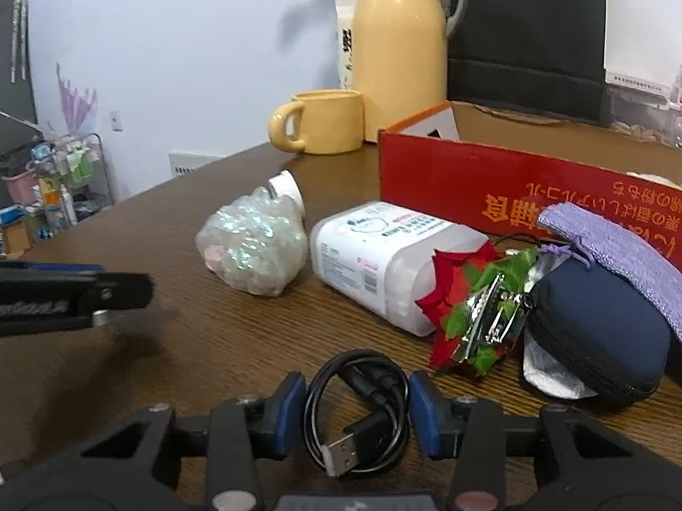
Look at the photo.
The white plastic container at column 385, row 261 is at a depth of 8 in.
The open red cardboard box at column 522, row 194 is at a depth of 11 in.
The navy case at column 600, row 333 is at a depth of 5 in.
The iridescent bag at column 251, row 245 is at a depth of 9 in.
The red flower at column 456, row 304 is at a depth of 7 in.
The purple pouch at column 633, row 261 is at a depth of 7 in.
